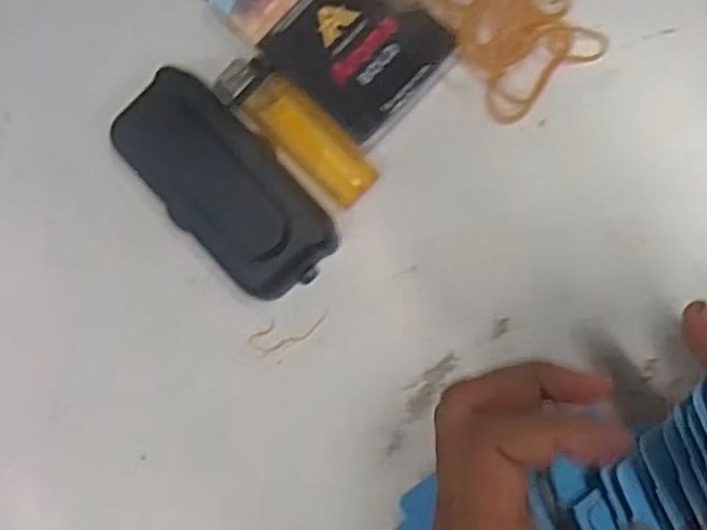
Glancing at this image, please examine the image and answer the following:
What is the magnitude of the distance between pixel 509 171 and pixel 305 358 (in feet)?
0.394

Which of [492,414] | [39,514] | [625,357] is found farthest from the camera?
[39,514]

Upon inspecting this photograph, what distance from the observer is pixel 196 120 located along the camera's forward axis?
11.51 inches

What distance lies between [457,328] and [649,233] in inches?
3.47

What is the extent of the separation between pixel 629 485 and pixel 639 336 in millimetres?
66

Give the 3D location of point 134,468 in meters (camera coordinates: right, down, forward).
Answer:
(-0.097, 0.090, 0.313)

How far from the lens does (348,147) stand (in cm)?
30.3

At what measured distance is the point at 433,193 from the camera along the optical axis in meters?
0.304

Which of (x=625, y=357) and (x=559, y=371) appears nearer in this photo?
(x=559, y=371)

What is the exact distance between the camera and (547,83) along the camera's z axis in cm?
30.0

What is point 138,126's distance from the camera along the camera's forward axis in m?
0.300

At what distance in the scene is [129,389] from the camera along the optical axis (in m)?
0.317

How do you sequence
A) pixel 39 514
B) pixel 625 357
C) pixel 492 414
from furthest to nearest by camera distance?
pixel 39 514, pixel 625 357, pixel 492 414

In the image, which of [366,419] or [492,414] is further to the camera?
[366,419]

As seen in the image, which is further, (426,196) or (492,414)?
(426,196)

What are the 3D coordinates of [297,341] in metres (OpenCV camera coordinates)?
(-0.024, 0.033, 0.307)

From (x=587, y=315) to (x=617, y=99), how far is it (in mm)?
92

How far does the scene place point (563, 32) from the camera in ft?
0.981

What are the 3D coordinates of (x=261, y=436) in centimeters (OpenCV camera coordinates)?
(-4.0, 7.5, 30.9)

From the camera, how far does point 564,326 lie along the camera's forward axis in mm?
291

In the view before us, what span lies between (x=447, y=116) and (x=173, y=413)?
0.179m

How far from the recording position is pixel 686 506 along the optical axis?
0.783ft

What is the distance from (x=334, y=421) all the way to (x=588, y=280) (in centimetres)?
12.3
